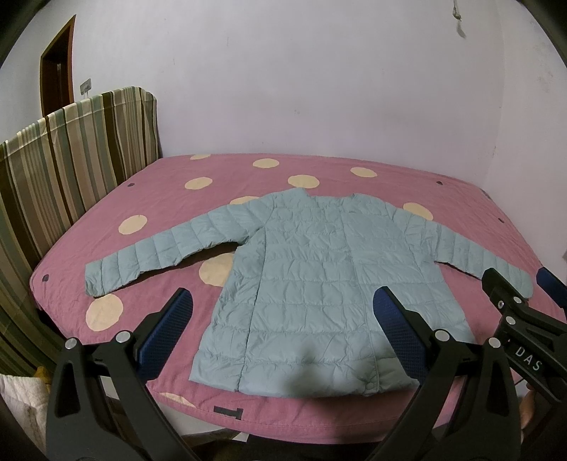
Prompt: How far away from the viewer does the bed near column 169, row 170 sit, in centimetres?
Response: 91.0

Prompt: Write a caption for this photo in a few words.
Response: Light blue garment spread out between black robot grippers

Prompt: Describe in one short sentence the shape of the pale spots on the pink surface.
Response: The pale spots are round.

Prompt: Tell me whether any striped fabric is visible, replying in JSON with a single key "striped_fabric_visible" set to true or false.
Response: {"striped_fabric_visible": true}

